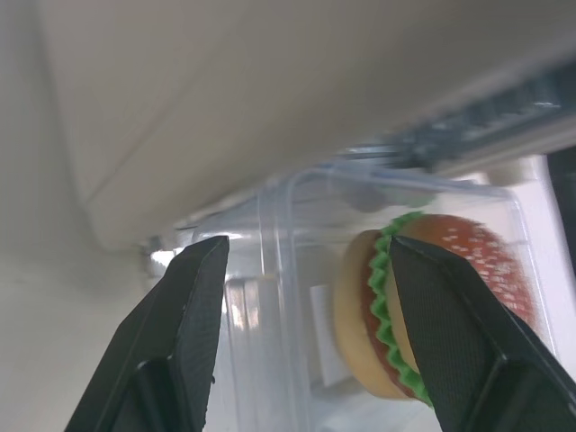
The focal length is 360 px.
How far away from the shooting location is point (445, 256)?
0.081 meters

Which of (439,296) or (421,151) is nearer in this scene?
(439,296)

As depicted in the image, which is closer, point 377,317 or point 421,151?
point 377,317

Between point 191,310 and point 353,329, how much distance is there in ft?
0.440

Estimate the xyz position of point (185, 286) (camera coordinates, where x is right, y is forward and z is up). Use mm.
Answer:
(-20, 70, -14)

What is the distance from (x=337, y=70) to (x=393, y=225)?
136 millimetres

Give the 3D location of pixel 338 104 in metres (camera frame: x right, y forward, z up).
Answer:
(0.011, 0.078, 0.025)

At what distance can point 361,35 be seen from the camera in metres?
0.068

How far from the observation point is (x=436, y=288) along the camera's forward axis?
75 mm

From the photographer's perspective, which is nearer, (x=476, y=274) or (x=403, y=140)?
(x=476, y=274)

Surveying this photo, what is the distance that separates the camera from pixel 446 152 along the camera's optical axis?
0.313 meters

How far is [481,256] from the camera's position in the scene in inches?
6.85

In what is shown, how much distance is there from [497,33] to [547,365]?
0.191 ft

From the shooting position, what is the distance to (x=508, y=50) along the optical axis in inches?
2.55

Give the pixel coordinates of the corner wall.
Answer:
(270,270)

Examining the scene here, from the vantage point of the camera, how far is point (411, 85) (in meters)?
0.073

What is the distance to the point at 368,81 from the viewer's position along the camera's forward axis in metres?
0.074
